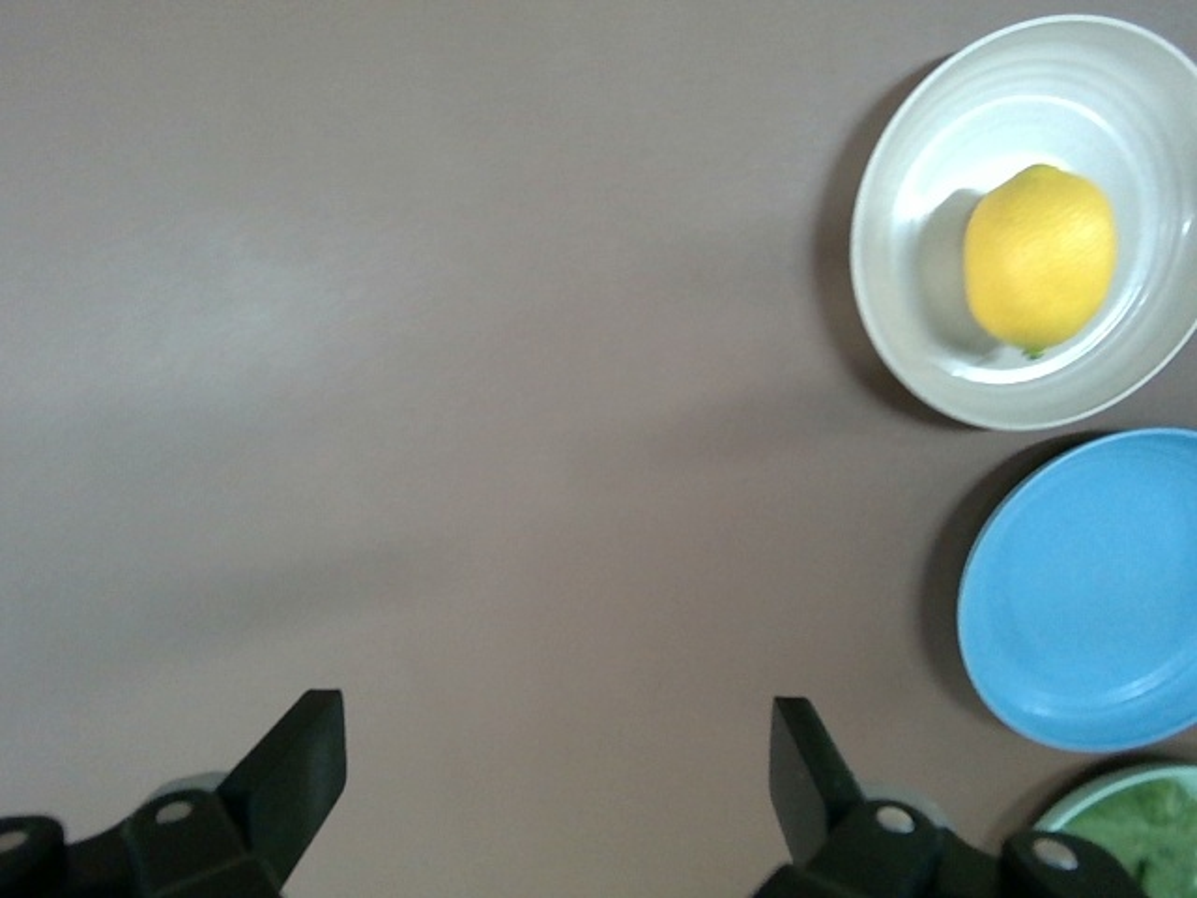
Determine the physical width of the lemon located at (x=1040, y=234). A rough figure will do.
0.07 meters
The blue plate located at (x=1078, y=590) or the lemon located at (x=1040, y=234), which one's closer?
the lemon
